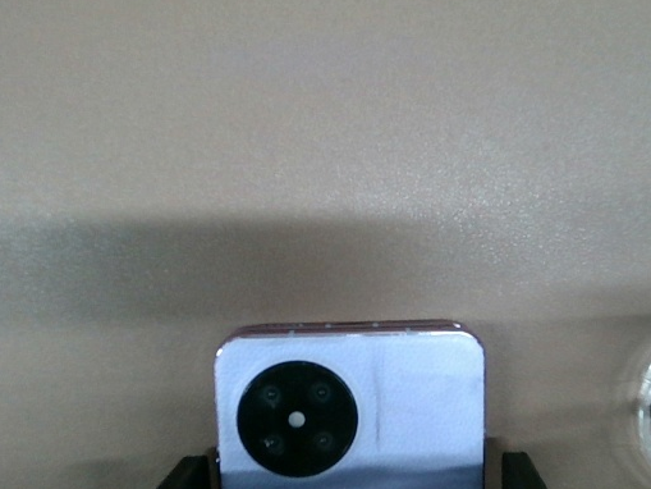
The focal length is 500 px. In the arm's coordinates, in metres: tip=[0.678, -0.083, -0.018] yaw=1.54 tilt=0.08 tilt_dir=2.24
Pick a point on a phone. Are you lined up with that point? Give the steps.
Phone: pixel (353, 424)
Where the gripper would land: (356, 462)
Offset right in the image ~ -0.001 m
Offset up in the image ~ 0.023 m
Image right, in the arm's axes = (cos(yaw), sin(yaw)) = (cos(1.54), sin(1.54)) = (0.031, 1.000)
Image up, in the arm's axes = (-sin(yaw), cos(yaw)) = (-1.000, 0.031)
Move = offset right * image right + offset up * image up = -0.001 * (0.031, 1.000) + 0.023 * (-1.000, 0.031) = (-0.023, 0.000) m
Target = tip + move = (0.678, -0.083) + (-0.023, 0.000) = (0.655, -0.083) m
Distance to move = sqrt((-0.023)**2 + 0.000**2) = 0.023 m
Lined up (within 0.02 m)? 0.023 >= 0.02, so no
